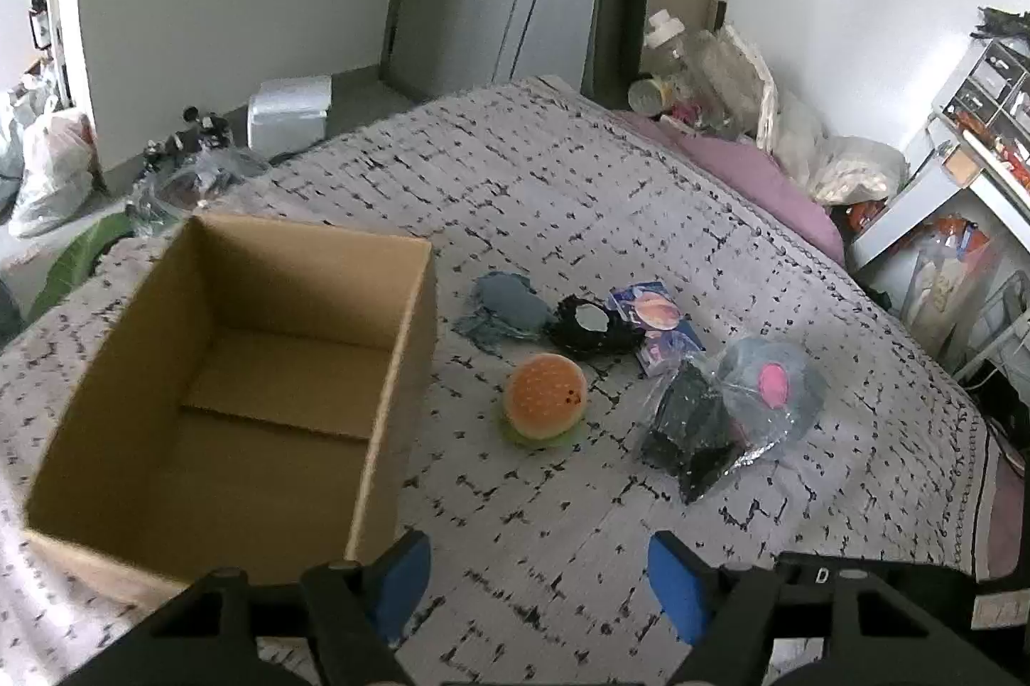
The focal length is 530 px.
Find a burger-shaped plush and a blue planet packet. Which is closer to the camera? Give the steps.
Burger-shaped plush: at (545, 394), depth ≈ 30.7 cm
Blue planet packet: at (647, 305), depth ≈ 38.3 cm
Comparison: 30.7 < 38.3
Closer to the camera: burger-shaped plush
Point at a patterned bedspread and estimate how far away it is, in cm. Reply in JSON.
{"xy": [525, 176], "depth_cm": 46.4}
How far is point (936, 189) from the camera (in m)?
0.446
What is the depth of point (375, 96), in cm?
131.5
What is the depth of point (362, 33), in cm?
118.4
